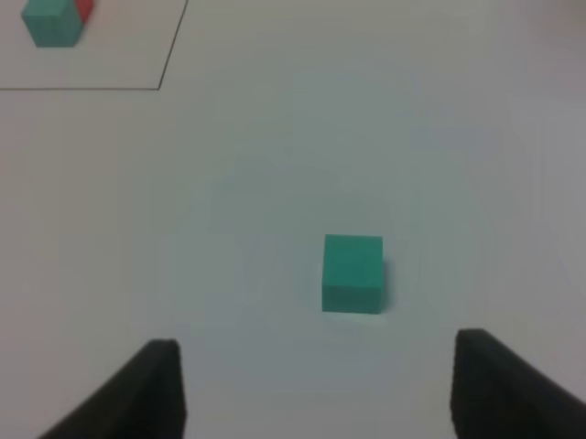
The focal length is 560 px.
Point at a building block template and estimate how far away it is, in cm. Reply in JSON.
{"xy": [55, 20], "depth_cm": 56.0}
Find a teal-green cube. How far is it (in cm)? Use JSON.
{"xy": [352, 275], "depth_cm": 36.8}
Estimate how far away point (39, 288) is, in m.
0.41
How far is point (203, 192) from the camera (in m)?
0.46
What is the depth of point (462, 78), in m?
0.54
